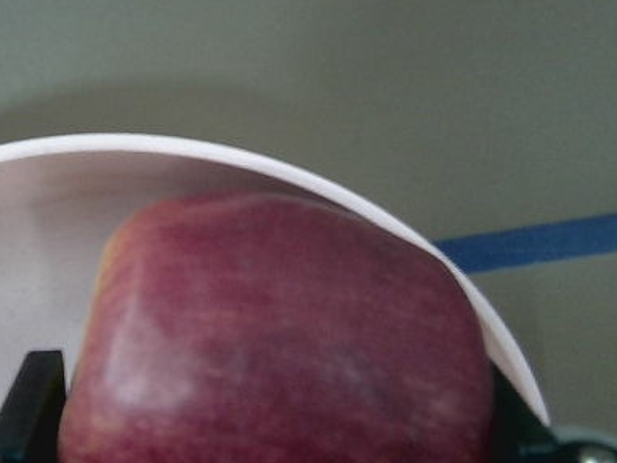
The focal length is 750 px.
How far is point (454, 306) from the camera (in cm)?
12.5
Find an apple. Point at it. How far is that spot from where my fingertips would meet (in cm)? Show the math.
Where the fingertips would meet: at (251, 379), depth ≈ 15.9 cm
Apple: at (274, 423), depth ≈ 10.9 cm
Forward = object depth - fingertip depth = 10.9 - 15.9 = -5.0 cm
Right of the fingertips ≈ 0.0 cm
Down from the fingertips ≈ -0.6 cm
Total distance = √(forward² + right² + down²) = √((-5.0)² + 0.0² + (-0.6)²) = 5.0 cm
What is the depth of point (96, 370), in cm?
11.7
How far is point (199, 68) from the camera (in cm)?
16.4
